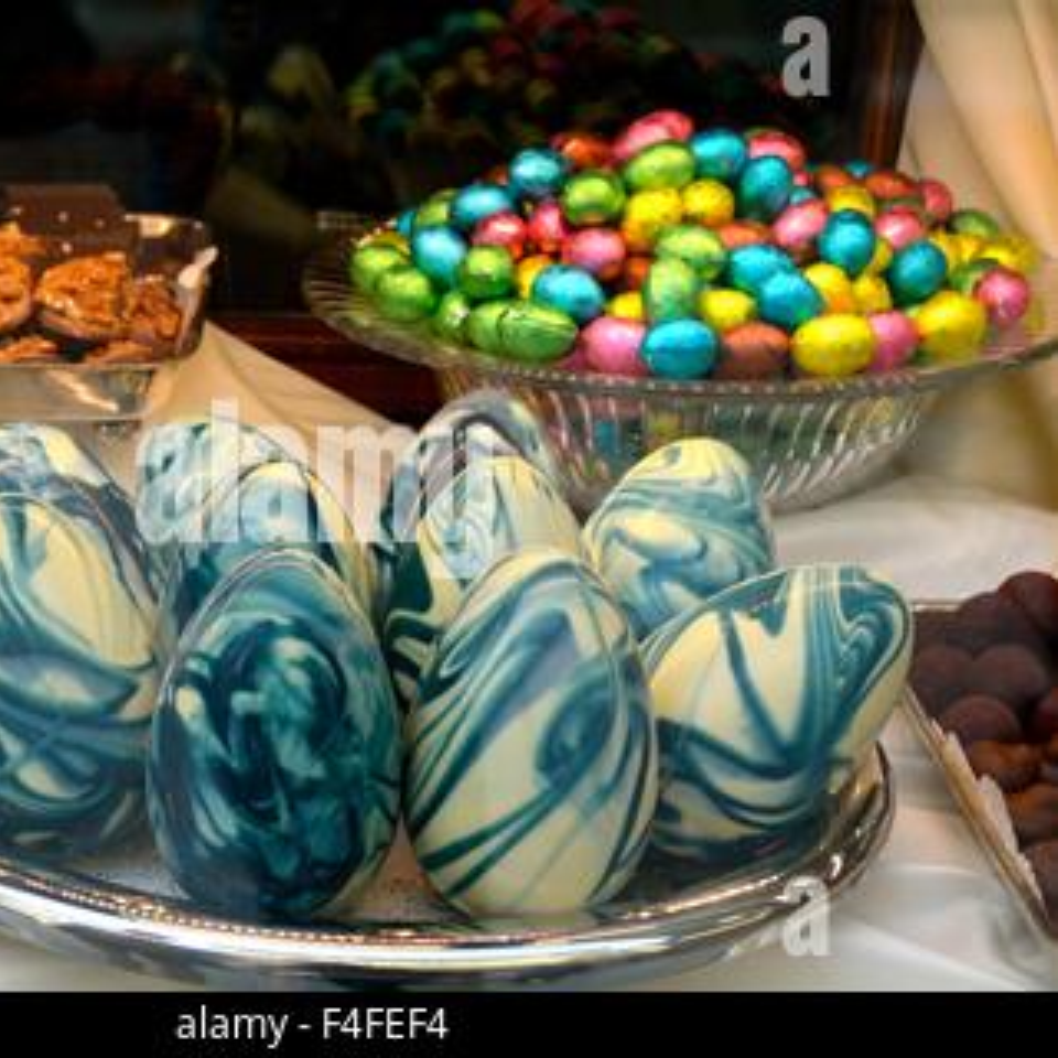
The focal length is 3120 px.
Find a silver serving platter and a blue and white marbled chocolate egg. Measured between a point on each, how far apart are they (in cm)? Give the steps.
Silver serving platter: pixel (368, 930), depth ~ 108.5 cm
Blue and white marbled chocolate egg: pixel (276, 745), depth ~ 106.5 cm
Gap across the image ~ 7.3 cm
Depth gap = 108.5 - 106.5 = 2.0 cm
Distance = sqrt(gap across the image**2 + depth gap**2) = sqrt(7.3**2 + 2.0**2) = 7.6 cm
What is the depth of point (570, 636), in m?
1.068
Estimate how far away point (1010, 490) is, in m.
1.622
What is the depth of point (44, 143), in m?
1.620
